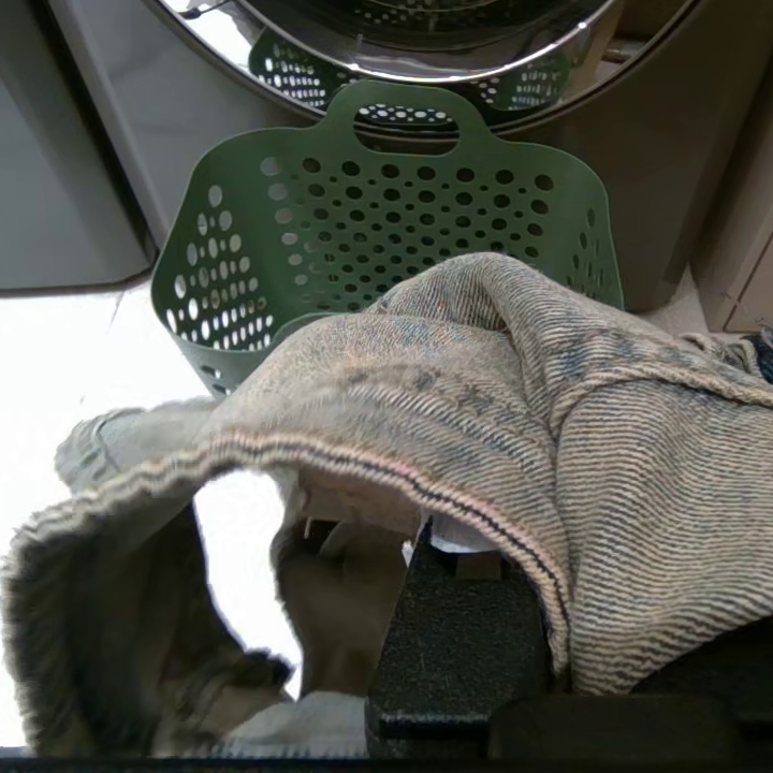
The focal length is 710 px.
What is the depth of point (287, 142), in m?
0.667
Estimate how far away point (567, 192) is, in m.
0.686
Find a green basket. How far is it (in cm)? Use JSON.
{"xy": [319, 218], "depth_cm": 73.8}
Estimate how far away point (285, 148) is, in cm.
67.3
